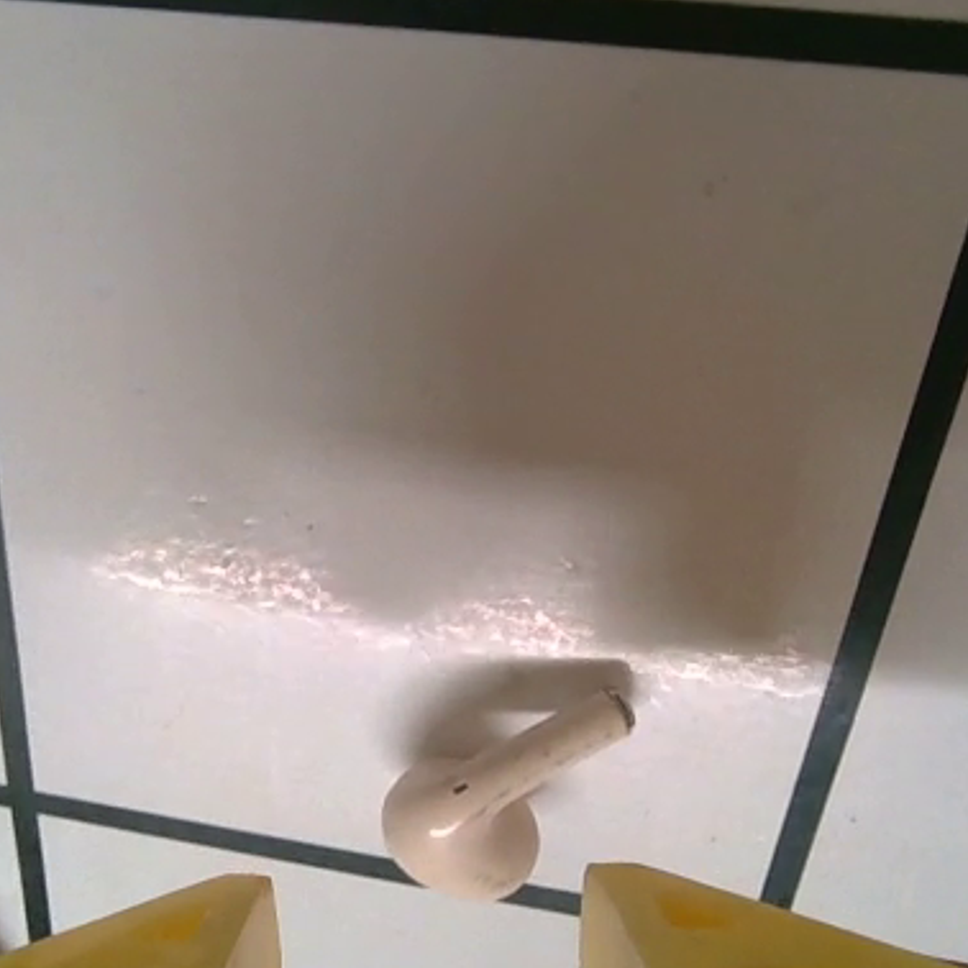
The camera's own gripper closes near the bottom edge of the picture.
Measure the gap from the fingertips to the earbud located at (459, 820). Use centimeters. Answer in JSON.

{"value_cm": 1.9}

